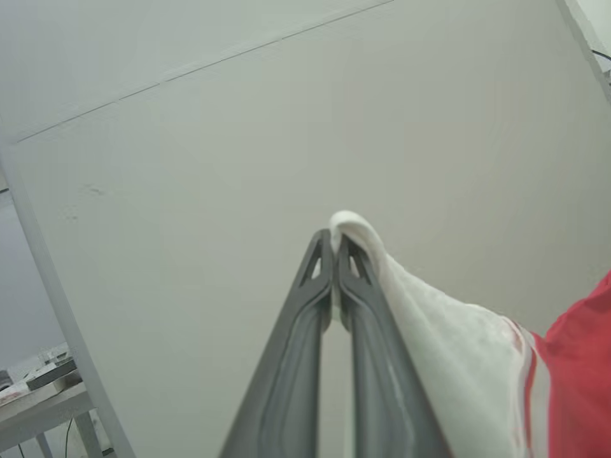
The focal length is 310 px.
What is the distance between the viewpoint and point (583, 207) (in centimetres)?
58.1

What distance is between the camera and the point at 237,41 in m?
0.549

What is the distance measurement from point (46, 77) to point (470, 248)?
2.675ft

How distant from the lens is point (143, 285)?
53.9 centimetres

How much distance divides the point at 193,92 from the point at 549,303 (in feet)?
2.514

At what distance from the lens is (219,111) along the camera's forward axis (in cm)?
53.3

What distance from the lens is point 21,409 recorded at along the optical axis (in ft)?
2.006

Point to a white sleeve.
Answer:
[424,337]

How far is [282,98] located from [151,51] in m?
0.248

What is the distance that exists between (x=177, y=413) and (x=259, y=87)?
0.584 metres

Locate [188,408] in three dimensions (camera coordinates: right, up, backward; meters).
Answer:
(-0.199, -0.309, -0.550)

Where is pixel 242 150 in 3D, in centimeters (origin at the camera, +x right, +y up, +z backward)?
(-10.6, 13.6, -53.8)

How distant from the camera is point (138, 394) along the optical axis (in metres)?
0.548

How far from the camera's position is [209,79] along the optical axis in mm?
541

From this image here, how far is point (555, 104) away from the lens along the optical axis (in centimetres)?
57.6
